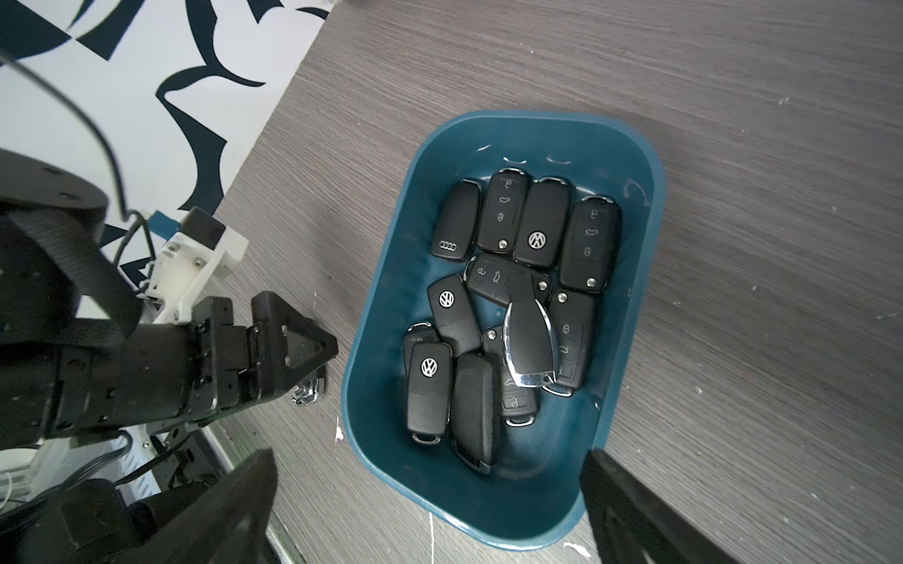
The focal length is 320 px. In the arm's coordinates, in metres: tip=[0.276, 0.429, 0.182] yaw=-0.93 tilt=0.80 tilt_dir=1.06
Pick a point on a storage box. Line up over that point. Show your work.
Storage box: pixel (537, 117)
Spot straight below the gripper: (520, 412)
Offset right in the picture ≈ 0.029 m
Offset up in the picture ≈ 0.181 m
Picture right, in the arm's axes = (cos(yaw), sin(yaw)) = (cos(-0.93), sin(-0.93)) = (0.598, -0.802)
Picture up, in the arm's axes = (-sin(yaw), cos(yaw)) = (0.802, 0.598)
Move = offset right × picture right + offset up × picture up = 0.029 × (0.598, -0.802) + 0.181 × (0.802, 0.598) = (0.163, 0.085) m
Target = tip + move = (0.276, 0.429) + (0.163, 0.085) = (0.439, 0.514) m
Length of the move = √(0.163² + 0.085²) = 0.184 m
Lined up already (within 0.02 m)? 0.184 ≥ 0.02, so no
